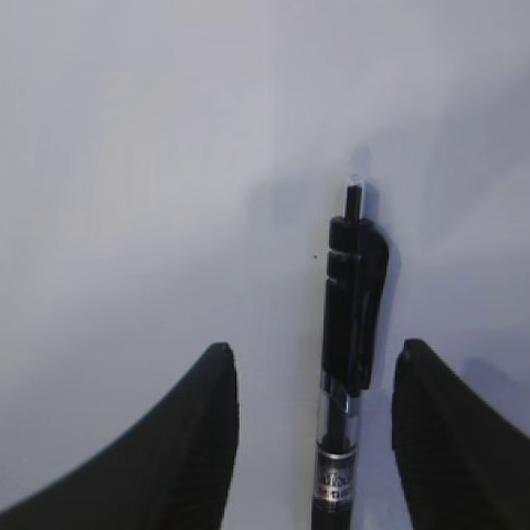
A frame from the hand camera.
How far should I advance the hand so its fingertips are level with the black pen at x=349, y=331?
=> About 2.3 centimetres.
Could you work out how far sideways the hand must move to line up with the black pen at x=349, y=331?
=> Right: 1.1 centimetres.
